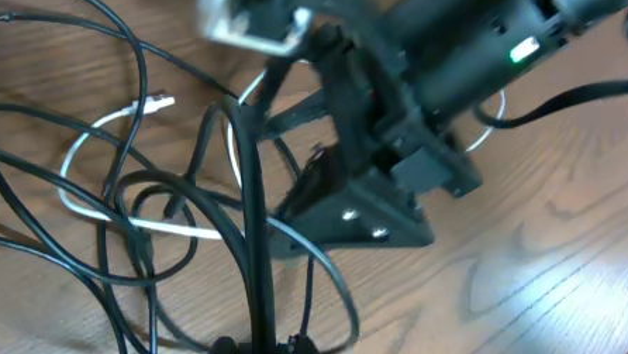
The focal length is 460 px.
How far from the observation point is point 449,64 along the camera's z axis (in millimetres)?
183

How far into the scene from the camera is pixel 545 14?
0.174 meters

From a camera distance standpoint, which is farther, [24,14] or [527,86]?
[527,86]

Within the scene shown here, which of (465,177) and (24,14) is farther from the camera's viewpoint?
(24,14)

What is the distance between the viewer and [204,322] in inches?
11.50

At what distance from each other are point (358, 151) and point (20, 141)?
0.684 ft

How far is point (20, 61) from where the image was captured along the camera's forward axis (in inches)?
10.42

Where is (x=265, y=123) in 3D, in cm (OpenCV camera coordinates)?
(-3.0, -3.2, 27.6)

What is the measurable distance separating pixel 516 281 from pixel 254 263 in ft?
1.425

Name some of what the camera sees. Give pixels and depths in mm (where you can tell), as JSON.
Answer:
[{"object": "plug", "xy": [159, 100], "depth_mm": 304}, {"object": "black cable", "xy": [252, 216]}]

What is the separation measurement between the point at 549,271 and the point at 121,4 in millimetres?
468

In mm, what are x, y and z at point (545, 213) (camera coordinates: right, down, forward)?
(242, 40, 507)

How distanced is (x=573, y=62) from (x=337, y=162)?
53.0 cm

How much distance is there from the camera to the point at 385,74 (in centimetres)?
18.0

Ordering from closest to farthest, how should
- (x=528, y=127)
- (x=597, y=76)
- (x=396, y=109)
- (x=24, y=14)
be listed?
(x=396, y=109) → (x=24, y=14) → (x=528, y=127) → (x=597, y=76)

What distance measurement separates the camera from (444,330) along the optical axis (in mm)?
401

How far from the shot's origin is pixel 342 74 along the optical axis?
19.1 centimetres

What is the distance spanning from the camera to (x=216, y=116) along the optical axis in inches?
12.71
